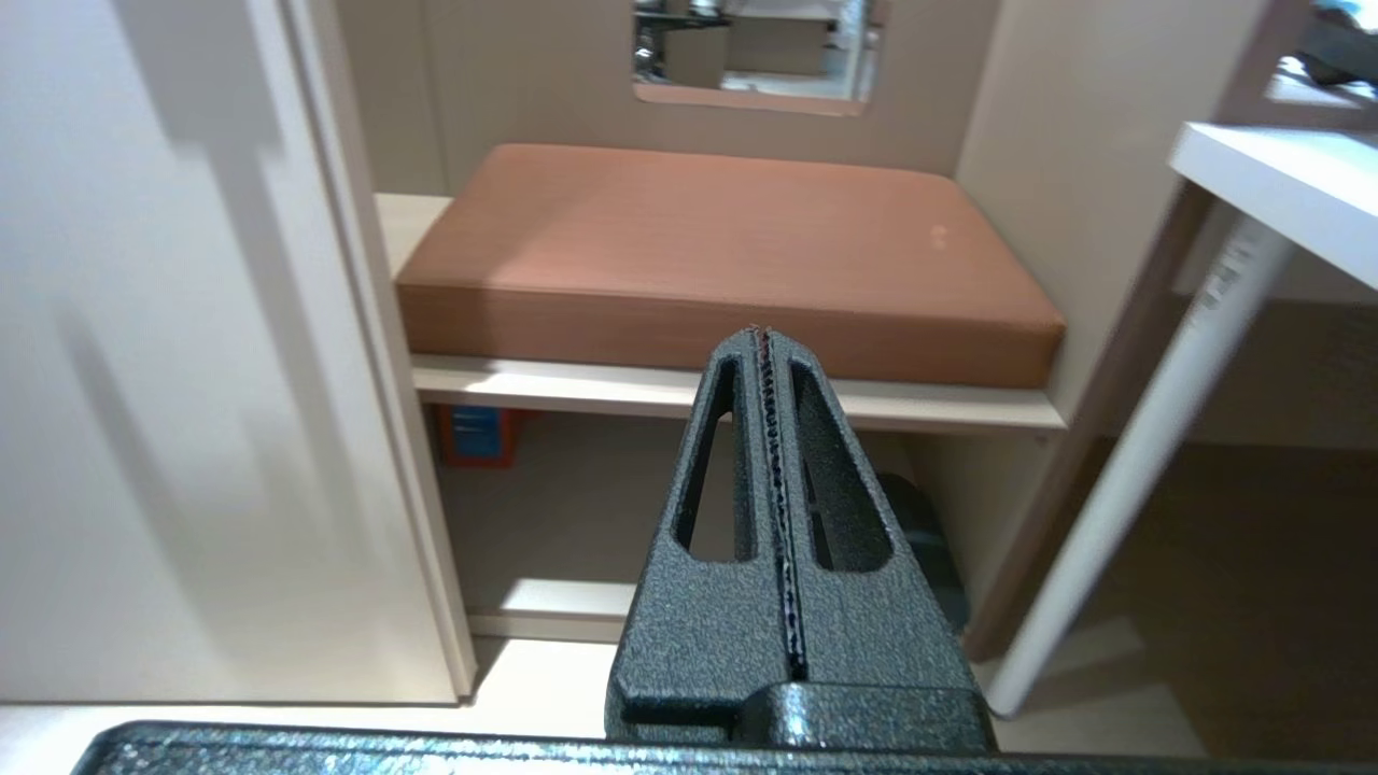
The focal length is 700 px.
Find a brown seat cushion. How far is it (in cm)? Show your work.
Location: (605, 254)
Edge pixels: (419, 245), (1033, 281)
Size in pixels = √((1033 - 419)² + (281 - 245)²) = 615 px
Actual size ≈ 68.1 cm
Depth = focal length · actual size / size in pixels = 700 · 68.1 / 615 = 77.5 cm
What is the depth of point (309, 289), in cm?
52.9
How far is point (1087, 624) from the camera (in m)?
1.035
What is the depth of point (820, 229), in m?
0.850
